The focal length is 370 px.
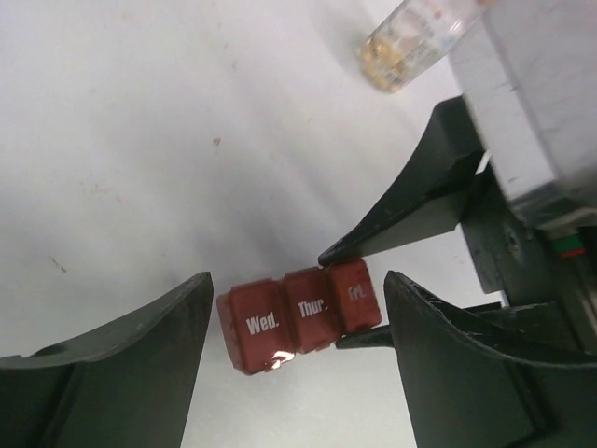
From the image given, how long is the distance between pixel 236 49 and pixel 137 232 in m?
0.141

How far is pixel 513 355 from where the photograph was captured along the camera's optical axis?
0.069m

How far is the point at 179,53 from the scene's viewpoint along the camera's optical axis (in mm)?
219

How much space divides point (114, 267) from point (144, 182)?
4.6cm

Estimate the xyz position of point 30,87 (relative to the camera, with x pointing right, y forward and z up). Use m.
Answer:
(-0.130, 0.173, 0.067)

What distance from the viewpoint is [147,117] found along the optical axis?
19.9cm

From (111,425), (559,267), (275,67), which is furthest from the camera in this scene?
(275,67)

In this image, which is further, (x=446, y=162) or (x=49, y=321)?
(x=49, y=321)

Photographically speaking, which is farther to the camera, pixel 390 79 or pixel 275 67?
pixel 390 79

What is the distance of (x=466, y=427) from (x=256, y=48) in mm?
249

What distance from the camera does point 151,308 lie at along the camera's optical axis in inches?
4.17

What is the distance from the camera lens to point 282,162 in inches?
9.36

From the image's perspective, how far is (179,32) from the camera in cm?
22.2

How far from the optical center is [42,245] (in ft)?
0.524

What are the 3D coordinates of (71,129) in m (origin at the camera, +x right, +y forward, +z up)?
(-0.113, 0.177, 0.048)

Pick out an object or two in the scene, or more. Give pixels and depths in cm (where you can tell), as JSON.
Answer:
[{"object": "box", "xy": [298, 313], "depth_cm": 18.3}, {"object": "small clear round bottle", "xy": [415, 38]}]

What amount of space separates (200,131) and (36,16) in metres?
0.094

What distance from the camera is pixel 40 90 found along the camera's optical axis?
0.175 meters
